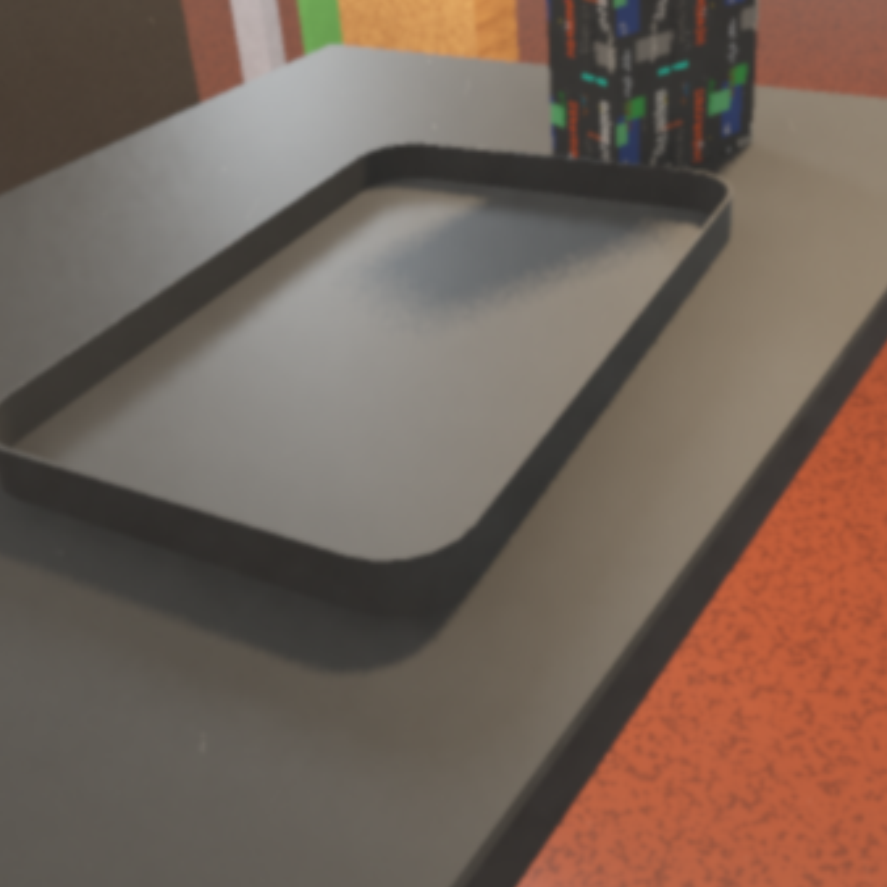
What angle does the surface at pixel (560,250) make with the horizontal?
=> 0°
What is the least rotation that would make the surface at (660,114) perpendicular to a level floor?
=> 0°
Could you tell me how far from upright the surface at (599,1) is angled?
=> 0°
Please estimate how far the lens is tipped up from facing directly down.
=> 56°
